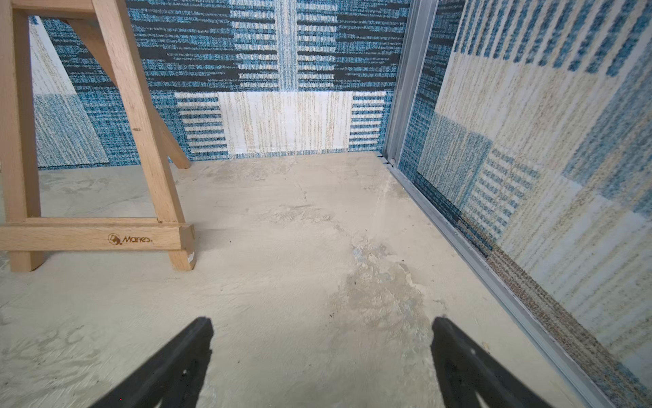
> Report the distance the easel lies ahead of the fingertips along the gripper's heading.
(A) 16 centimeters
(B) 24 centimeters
A
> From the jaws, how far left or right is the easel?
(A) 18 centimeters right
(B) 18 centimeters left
B
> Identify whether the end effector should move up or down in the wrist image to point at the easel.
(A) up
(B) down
A
